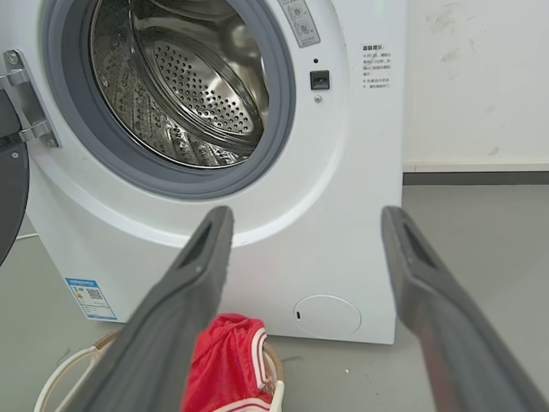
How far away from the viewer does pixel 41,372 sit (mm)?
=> 755
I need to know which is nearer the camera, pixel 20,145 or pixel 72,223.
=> pixel 20,145
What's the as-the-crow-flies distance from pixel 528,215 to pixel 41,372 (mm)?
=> 1161
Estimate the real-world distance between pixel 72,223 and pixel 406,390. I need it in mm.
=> 620
